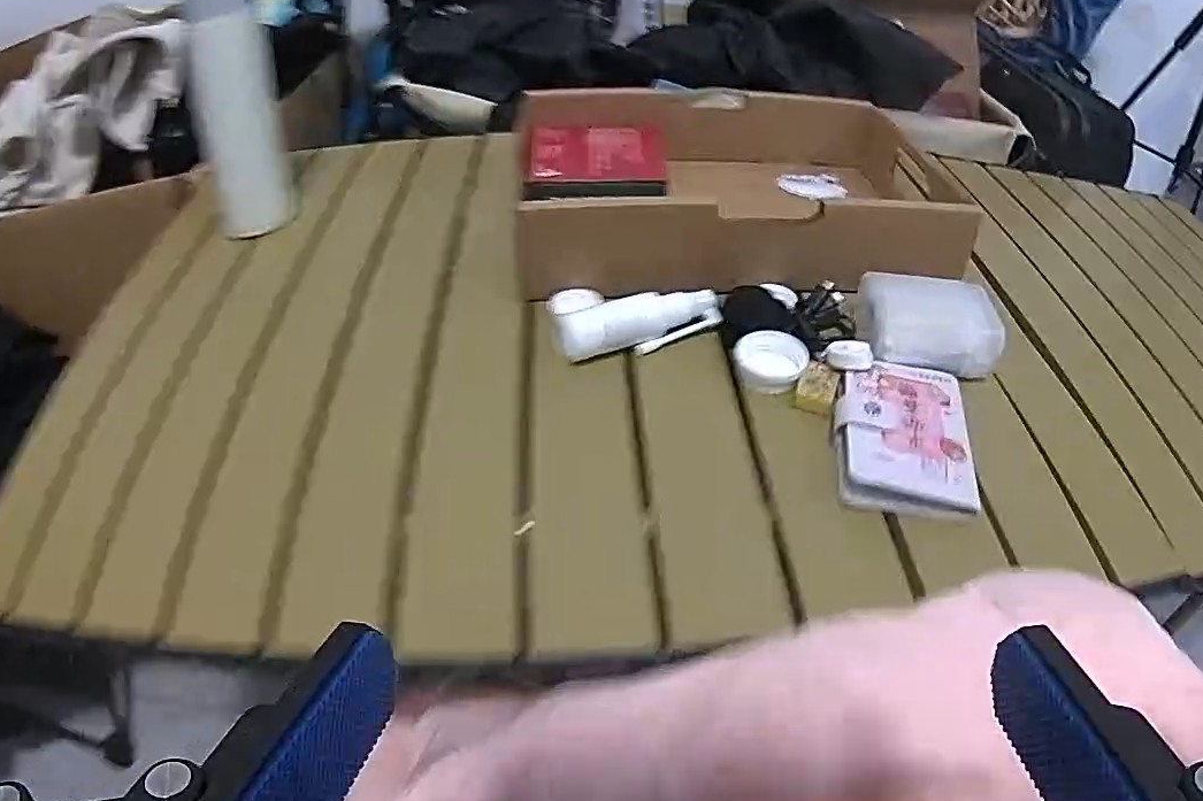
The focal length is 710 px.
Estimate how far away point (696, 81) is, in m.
0.884
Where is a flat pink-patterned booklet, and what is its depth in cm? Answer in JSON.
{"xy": [910, 441], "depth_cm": 35.8}
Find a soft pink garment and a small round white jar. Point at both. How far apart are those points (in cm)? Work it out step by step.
Soft pink garment: at (812, 786), depth ≈ 17.6 cm
Small round white jar: at (772, 361), depth ≈ 40.0 cm
Offset across the image ≈ 13.7 cm
Depth offset = 40.0 - 17.6 = 22.4 cm
Total distance = sqrt(offset across the image^2 + depth offset^2) = sqrt(13.7^2 + 22.4^2) = 26.3 cm
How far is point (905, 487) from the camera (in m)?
0.336
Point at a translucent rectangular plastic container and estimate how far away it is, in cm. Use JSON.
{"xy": [933, 324], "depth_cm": 40.6}
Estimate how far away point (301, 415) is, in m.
0.354
